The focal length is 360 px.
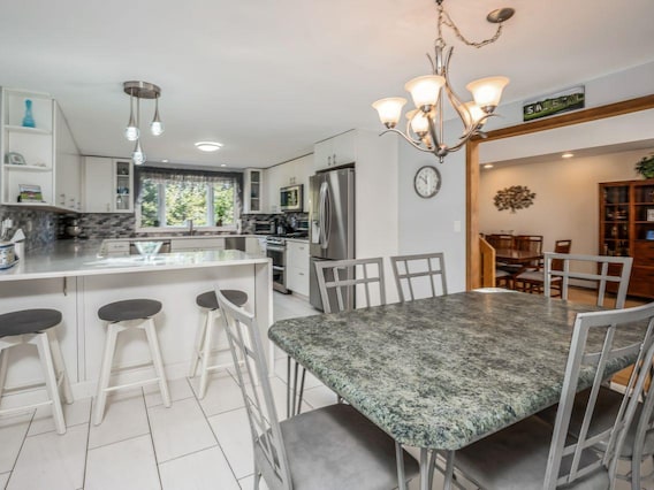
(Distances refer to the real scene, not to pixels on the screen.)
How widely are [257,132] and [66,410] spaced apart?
3.11m

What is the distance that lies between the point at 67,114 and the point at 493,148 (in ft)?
18.5

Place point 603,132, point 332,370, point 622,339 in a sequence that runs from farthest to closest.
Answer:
point 603,132 > point 622,339 > point 332,370

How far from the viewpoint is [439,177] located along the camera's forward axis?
3734mm

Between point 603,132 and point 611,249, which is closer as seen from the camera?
point 603,132

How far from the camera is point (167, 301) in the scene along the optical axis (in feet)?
8.55

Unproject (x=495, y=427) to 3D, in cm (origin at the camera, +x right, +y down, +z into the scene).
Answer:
(37, 40, 81)

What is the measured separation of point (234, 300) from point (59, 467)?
4.04 ft

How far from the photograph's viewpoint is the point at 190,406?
2.23 m

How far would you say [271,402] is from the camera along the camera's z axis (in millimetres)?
900

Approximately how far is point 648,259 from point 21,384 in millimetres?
7321

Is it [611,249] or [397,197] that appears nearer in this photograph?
[397,197]

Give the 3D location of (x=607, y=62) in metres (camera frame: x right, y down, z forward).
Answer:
(1.83, -1.19, 2.42)

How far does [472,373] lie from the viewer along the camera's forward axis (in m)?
1.03

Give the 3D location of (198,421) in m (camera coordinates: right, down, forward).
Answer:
(-0.75, 1.03, 2.07)

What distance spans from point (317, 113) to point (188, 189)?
3.92m

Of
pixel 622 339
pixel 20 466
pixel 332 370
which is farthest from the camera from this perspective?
pixel 20 466

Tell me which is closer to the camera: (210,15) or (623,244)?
(210,15)

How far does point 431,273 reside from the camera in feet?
7.24

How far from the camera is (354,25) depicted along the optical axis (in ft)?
6.23

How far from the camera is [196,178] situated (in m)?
6.41

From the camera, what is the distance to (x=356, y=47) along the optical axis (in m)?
2.14

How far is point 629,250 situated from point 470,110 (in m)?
5.43
